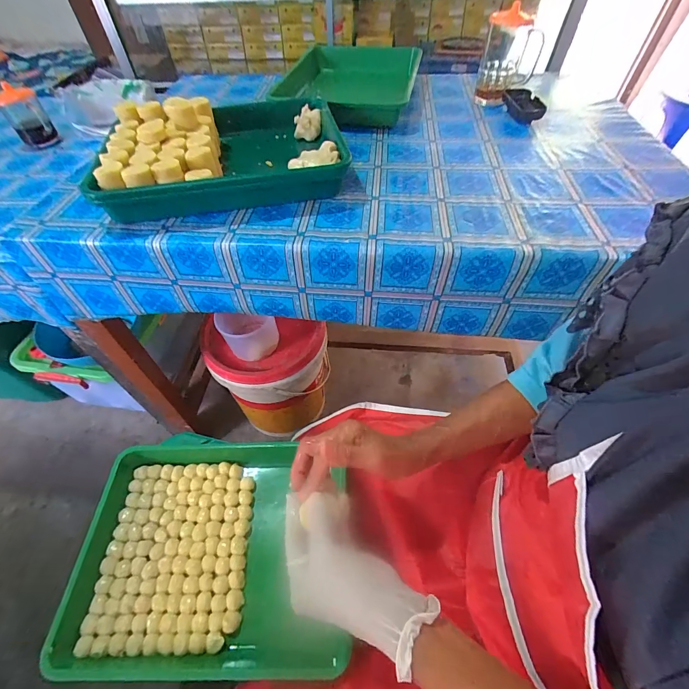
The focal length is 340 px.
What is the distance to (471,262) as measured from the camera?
43.4 cm

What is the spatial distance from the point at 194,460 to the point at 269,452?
128 mm

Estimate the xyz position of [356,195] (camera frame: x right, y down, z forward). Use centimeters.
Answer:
(1.7, -22.3, 51.4)

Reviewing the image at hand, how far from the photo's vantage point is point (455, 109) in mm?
710

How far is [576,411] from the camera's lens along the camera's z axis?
9.85 inches

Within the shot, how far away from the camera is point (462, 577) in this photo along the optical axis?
14.86 inches

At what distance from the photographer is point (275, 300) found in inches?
20.17

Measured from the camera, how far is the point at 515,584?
0.313 meters

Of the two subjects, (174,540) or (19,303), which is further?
(19,303)

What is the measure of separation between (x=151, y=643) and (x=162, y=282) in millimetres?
470

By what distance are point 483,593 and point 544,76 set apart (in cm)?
108.8

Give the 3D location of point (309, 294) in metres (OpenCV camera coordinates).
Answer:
(-0.053, -0.073, 0.499)

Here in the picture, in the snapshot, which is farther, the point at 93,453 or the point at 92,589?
the point at 93,453

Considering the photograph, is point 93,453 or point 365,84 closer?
point 365,84

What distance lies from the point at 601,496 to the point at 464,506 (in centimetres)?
22.7

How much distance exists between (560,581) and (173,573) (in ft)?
1.504

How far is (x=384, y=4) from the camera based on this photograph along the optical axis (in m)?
1.140

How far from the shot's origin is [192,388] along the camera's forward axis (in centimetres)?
107.7

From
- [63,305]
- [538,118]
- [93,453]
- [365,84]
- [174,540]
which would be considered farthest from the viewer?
[93,453]

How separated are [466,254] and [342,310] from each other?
0.188 m

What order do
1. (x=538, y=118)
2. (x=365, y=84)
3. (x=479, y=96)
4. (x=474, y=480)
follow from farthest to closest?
(x=365, y=84), (x=479, y=96), (x=538, y=118), (x=474, y=480)

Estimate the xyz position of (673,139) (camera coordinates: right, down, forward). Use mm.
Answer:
(1279, -801, 1384)

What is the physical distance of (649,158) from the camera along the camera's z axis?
1.829 feet
